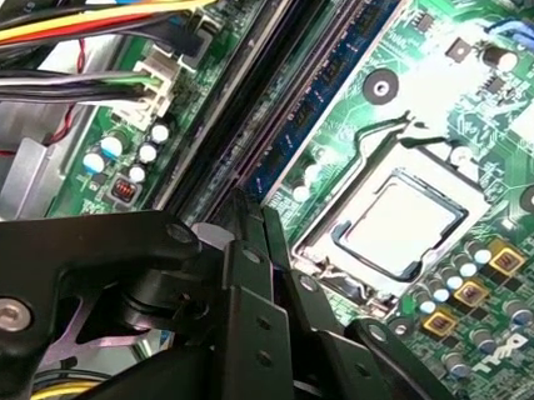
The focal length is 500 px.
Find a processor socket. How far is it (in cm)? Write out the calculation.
Pixel: (407, 204)
Edges: (350, 279), (448, 153)
Size in pixels = sqrt((448 - 350)^2 + (279 - 153)^2) = 160 px
True size: about 6.0 cm
Distance from the camera = focal length * true size / size in pixels = 500 * 6.0 / 160 = 18.8 cm
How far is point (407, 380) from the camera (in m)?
0.107
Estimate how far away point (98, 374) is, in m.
0.211
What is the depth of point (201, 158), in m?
0.178
